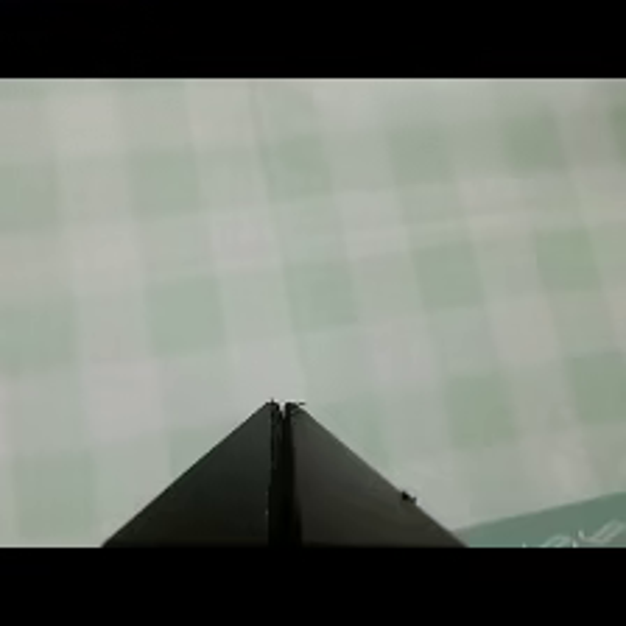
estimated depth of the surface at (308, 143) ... 0.40 m.
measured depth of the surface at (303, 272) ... 0.39 m.
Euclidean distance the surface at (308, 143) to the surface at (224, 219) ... 0.07 m.
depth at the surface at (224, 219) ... 0.39 m.
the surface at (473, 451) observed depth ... 0.38 m.
